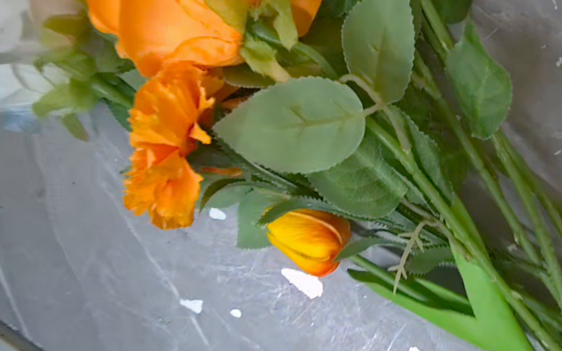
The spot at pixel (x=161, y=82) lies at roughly 18 centimeters from the camera.
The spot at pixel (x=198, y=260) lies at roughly 27 centimeters from the camera.
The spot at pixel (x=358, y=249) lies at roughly 21 centimeters from the camera.
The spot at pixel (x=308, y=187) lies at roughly 20 centimeters from the camera.
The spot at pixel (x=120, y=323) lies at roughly 29 centimeters from the camera.
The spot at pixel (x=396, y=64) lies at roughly 18 centimeters from the camera.
